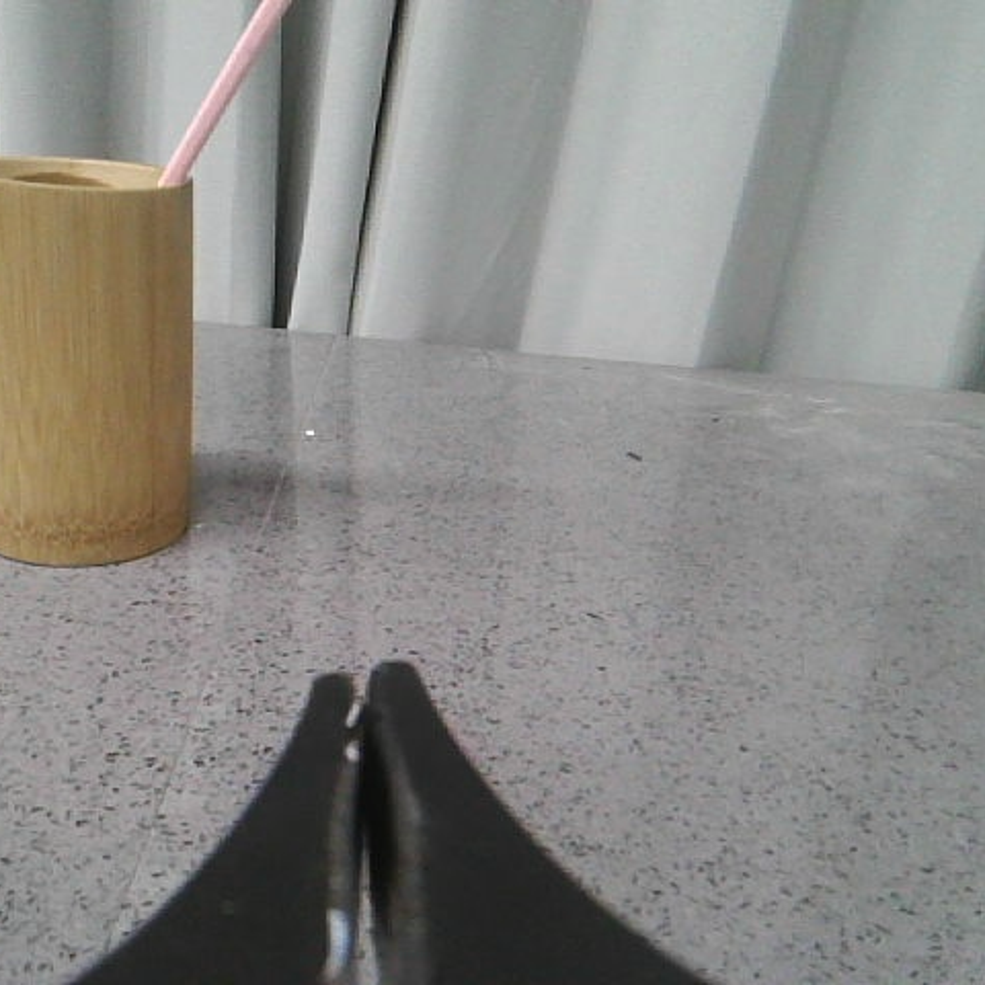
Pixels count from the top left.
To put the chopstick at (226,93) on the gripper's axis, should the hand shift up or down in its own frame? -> up
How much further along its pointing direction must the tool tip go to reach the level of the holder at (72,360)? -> approximately 21.2 cm
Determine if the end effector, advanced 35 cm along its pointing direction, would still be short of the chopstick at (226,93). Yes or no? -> no
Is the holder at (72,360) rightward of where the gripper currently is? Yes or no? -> no
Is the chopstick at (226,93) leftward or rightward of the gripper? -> left
